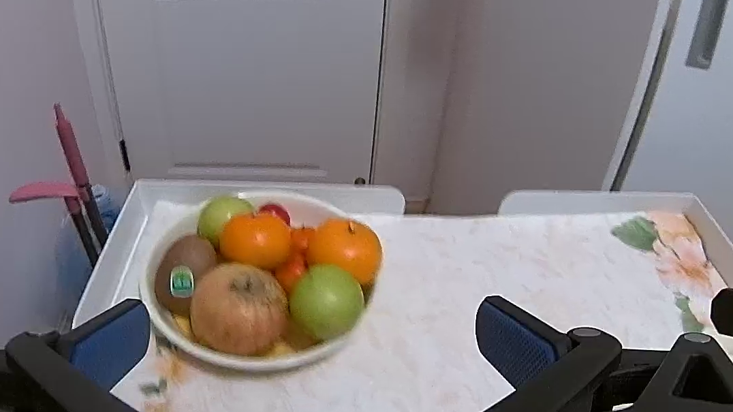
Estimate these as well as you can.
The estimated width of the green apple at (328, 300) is 5 cm.
